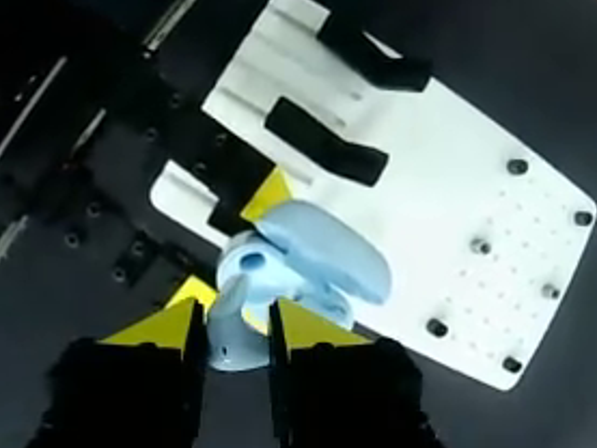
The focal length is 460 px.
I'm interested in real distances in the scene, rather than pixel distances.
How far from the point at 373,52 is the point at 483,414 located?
27.8cm

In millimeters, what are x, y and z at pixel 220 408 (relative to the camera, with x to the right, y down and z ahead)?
(-48, 123, 282)

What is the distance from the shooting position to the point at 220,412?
0.925ft

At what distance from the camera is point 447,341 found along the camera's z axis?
0.30 meters

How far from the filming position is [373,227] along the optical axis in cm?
28.0

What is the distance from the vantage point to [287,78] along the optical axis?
0.863 feet

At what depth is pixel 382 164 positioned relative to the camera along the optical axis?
238 mm

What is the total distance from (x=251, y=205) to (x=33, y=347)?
0.21 m

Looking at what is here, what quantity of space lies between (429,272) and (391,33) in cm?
15.8

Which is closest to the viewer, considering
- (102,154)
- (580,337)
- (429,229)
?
(102,154)

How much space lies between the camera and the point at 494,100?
29.3cm

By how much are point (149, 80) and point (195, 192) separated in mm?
126

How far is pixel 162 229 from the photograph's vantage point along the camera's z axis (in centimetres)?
26.5

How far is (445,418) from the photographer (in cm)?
30.9

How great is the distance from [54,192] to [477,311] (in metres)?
0.27

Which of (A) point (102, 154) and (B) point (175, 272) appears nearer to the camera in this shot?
(B) point (175, 272)

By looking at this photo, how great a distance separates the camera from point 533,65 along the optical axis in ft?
0.97

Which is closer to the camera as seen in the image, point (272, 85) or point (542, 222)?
point (272, 85)

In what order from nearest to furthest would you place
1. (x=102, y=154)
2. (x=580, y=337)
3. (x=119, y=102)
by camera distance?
(x=119, y=102)
(x=102, y=154)
(x=580, y=337)

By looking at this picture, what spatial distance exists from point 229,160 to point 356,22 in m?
0.18

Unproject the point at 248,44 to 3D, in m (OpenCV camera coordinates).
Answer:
(-0.029, -0.107, 0.257)

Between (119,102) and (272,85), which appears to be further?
(272,85)

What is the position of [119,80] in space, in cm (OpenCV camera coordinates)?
(-5.9, -4.6, 13.7)
